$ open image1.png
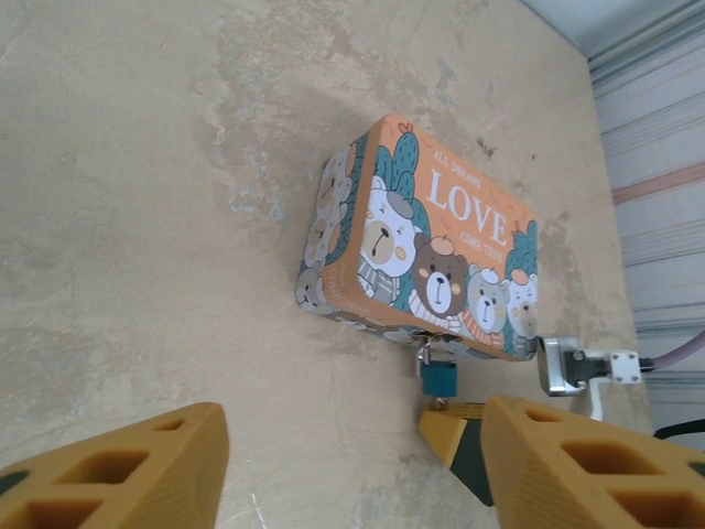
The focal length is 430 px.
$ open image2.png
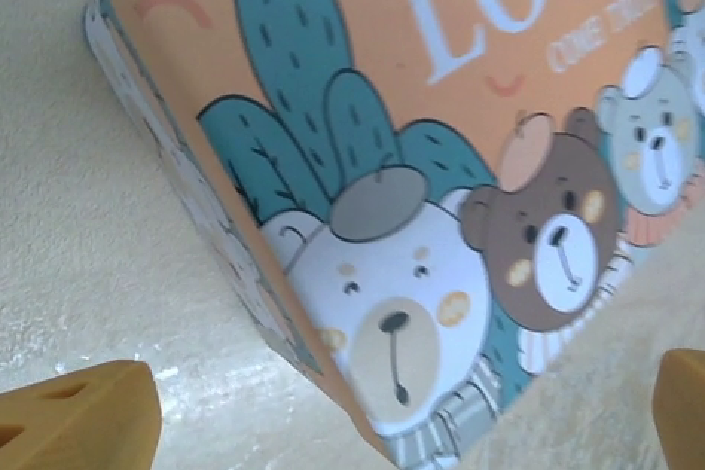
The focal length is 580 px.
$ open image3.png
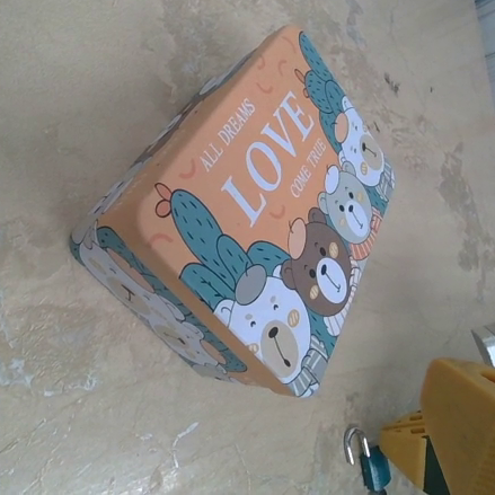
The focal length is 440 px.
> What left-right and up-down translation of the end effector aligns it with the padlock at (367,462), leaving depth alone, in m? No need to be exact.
right 0.13, down 0.24
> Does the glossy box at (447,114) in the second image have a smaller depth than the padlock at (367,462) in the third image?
Yes.
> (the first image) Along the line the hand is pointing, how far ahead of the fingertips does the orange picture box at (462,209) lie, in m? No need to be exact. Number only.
0.22
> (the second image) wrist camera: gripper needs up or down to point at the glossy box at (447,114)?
up
